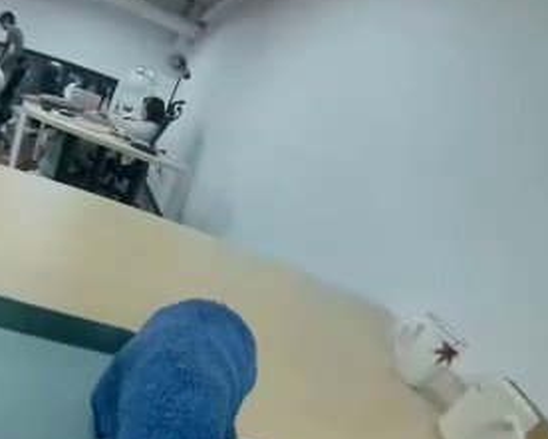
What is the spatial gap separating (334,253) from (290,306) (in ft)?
2.46

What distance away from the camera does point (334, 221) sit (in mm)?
1198

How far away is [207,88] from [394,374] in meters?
3.26

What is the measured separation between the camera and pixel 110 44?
3.88 metres

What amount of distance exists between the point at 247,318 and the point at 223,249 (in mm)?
192

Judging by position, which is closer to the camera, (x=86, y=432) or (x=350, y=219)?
(x=86, y=432)

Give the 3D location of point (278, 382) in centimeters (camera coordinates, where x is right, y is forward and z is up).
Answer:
(1.0, 23.1, -13.4)

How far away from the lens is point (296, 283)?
533 millimetres

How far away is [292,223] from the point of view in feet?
4.54

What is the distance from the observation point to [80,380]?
0.12 metres

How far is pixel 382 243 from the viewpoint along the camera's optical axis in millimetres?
1000

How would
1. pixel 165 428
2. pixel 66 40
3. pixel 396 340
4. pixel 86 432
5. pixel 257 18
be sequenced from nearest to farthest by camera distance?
1. pixel 165 428
2. pixel 86 432
3. pixel 396 340
4. pixel 257 18
5. pixel 66 40

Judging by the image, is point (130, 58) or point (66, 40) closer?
point (66, 40)

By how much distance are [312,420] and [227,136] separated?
225.4cm

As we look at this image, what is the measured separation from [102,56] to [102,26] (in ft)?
1.52

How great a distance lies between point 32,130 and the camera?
8.794 ft

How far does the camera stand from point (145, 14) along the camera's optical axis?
4.10m

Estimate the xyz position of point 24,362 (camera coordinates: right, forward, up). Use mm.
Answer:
(-126, 106, -70)

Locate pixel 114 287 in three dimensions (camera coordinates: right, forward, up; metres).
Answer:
(-0.133, 0.222, -0.054)

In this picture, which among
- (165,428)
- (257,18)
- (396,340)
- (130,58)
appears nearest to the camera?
(165,428)

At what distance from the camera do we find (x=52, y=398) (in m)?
0.10

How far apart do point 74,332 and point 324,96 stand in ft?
5.24

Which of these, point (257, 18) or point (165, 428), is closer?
point (165, 428)
